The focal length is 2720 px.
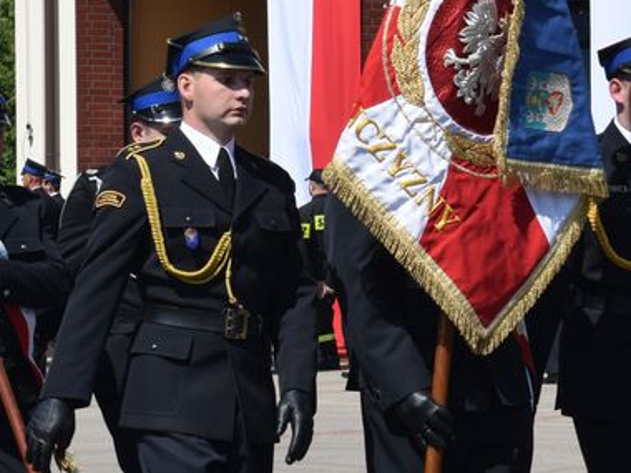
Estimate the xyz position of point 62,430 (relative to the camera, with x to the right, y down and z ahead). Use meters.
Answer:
(-0.63, 0.48, 6.75)

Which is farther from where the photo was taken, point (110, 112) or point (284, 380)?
point (110, 112)

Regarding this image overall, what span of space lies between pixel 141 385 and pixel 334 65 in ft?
64.4

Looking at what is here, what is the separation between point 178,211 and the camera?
6907 mm

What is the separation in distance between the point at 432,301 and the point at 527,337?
0.30m

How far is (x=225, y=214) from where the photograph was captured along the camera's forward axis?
6.97m

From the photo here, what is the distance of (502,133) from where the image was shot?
24.3ft

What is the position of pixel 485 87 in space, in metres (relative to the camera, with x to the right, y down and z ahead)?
(0.47, -0.41, 7.47)

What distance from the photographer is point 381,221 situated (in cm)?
710

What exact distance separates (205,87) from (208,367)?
2.36 ft

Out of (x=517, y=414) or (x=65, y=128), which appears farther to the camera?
(x=65, y=128)

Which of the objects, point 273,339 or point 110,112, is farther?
point 110,112

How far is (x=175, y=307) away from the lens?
694cm

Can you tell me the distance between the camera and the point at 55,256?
912cm

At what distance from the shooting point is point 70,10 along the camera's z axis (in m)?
28.6

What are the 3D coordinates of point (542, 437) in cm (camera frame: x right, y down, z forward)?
(140, 124, 1673)

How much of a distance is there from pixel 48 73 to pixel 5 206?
2000cm

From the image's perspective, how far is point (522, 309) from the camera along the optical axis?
7.10 metres

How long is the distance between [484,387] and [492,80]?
94 cm

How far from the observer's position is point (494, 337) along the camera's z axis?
7009mm

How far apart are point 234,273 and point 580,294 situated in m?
1.09
